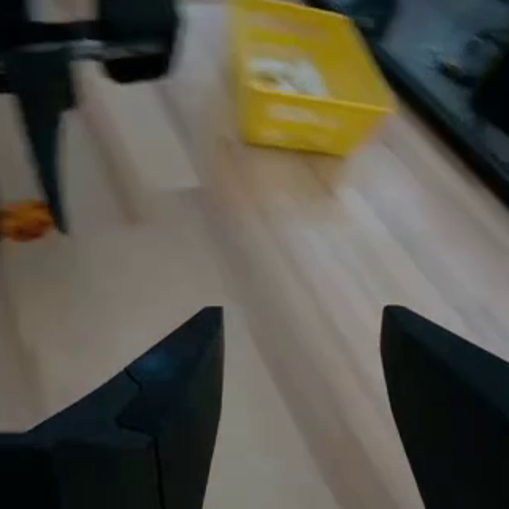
Moving straight along its axis, the tool tip reaches the level of the trinket after 12.1 centimetres.
